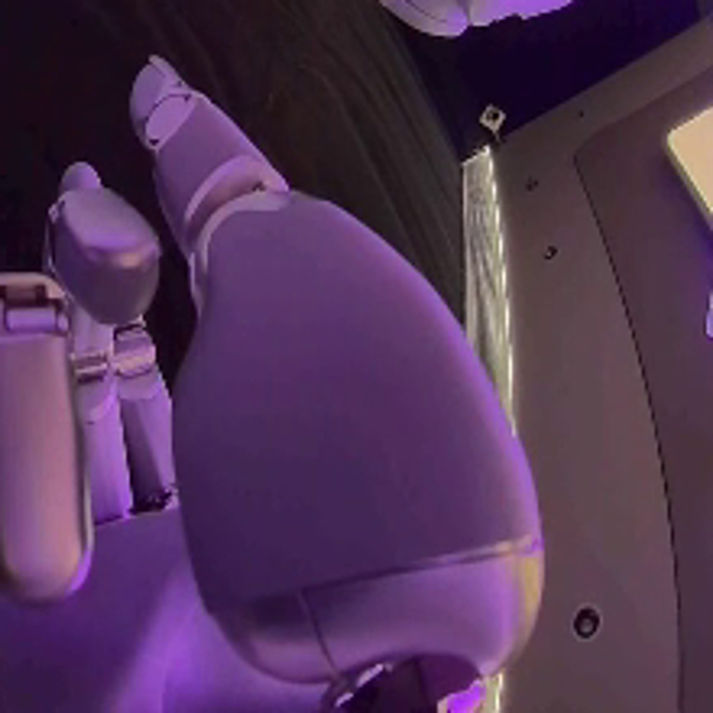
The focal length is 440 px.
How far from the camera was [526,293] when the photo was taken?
193.2 centimetres

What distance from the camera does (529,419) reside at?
1.60 metres

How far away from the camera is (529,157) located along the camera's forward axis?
2455 mm

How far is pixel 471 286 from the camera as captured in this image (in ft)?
6.93

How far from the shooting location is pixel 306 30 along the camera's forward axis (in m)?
1.38

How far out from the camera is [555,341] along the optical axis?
1.73 meters

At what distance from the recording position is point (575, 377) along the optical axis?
5.264ft

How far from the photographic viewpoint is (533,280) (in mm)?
1955

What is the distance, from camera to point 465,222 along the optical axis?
239.7 centimetres

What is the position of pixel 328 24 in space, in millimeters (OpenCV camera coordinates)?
(-52, -1056, 1555)
